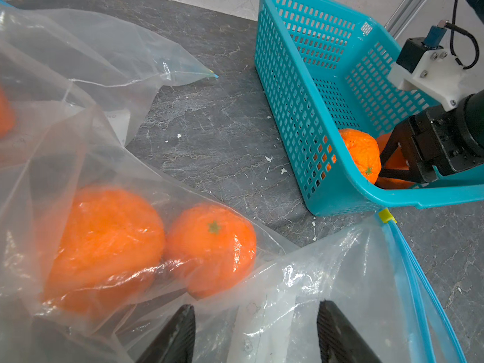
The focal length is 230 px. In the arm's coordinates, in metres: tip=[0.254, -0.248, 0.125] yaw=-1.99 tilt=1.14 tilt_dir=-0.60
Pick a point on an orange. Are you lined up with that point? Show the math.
Orange: at (395, 159)
Going straight down, the gripper lands at: (206, 344)
Offset right in the picture ≈ 0.184 m
Offset up in the picture ≈ 0.169 m
Picture right, in the arm's axes = (cos(yaw), sin(yaw)) = (cos(-1.99), sin(-1.99)) = (-0.407, -0.913)
Picture up, in the arm's axes = (-sin(yaw), cos(yaw)) = (0.913, -0.407)
Move = offset right × picture right + offset up × picture up = 0.184 × (-0.407, -0.913) + 0.169 × (0.913, -0.407) = (0.079, -0.237) m
Target = tip + move = (0.254, -0.248) + (0.079, -0.237) = (0.333, -0.485) m
Distance to move = √(0.079² + (-0.237)²) = 0.250 m
Lined up (within 0.02 m)? 0.250 ≥ 0.02, so no
